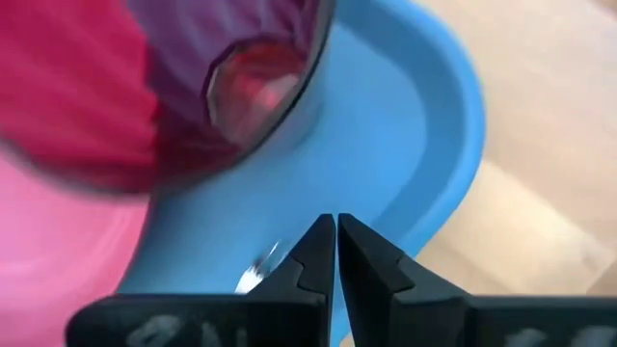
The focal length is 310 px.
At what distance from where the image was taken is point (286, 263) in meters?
0.07

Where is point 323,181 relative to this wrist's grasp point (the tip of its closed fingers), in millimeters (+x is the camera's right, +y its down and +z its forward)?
(-2, -14, 70)

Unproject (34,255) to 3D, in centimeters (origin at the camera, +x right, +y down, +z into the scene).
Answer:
(-16.8, 5.0, 19.0)

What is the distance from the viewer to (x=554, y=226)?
0.16m

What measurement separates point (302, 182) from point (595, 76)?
162mm

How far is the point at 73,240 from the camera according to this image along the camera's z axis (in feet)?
0.61

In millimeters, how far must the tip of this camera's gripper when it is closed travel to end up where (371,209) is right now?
69

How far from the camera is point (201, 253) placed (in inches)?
7.12

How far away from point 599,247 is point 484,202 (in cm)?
6.0

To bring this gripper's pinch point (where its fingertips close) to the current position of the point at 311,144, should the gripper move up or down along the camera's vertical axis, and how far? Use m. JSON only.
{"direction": "up", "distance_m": 0.036}

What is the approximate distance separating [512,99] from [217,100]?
16.3cm

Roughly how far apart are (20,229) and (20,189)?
0.03 metres

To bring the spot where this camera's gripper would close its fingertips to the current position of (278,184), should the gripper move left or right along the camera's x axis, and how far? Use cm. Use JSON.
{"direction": "left", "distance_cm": 2.8}

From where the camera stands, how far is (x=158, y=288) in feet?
0.60

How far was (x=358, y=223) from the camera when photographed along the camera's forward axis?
0.316 feet

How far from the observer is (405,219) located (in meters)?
0.16

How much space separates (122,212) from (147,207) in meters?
0.01

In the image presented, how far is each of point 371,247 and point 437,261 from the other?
0.11 m

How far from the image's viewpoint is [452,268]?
168mm

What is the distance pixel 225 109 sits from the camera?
0.18 metres

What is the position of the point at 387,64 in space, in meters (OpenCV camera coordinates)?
(0.048, -0.067, 0.189)

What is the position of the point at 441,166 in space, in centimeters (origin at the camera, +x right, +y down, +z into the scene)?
(7.0, -0.4, 16.3)
